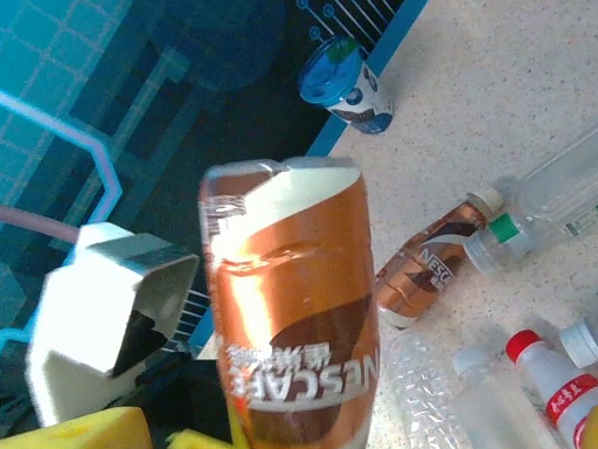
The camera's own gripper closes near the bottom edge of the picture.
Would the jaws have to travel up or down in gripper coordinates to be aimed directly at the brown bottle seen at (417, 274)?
Down
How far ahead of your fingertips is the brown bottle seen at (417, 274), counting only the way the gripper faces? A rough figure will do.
0.31 metres
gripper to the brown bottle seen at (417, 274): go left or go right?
Right
